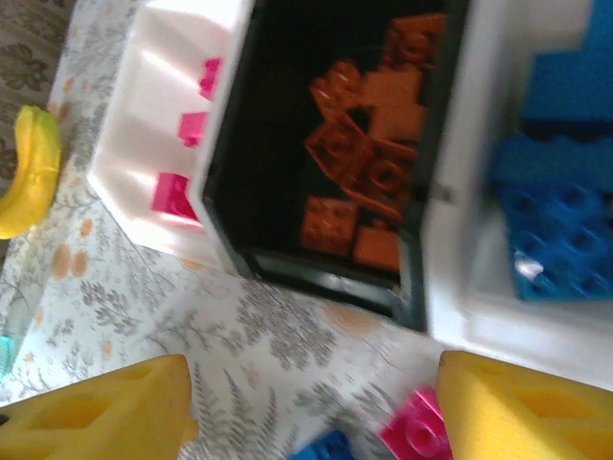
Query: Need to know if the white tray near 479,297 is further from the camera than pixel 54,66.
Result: no
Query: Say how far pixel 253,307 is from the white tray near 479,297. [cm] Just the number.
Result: 16.0
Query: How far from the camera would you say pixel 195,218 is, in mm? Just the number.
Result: 284
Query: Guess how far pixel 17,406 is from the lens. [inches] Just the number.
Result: 2.6
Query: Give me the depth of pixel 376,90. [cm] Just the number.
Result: 20.6
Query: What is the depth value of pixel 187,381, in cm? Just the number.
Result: 9.4
